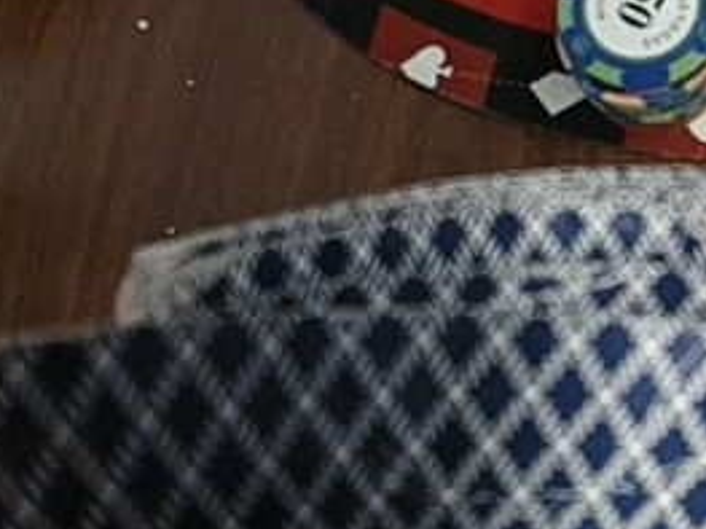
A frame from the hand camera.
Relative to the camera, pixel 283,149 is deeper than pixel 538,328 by 24.1 centimetres.
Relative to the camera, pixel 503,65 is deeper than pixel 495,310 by 20.5 centimetres.
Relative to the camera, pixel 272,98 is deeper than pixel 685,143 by 6.6 centimetres.
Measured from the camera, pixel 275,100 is 28.8 centimetres away.
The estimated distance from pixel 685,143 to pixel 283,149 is 12.5 centimetres.
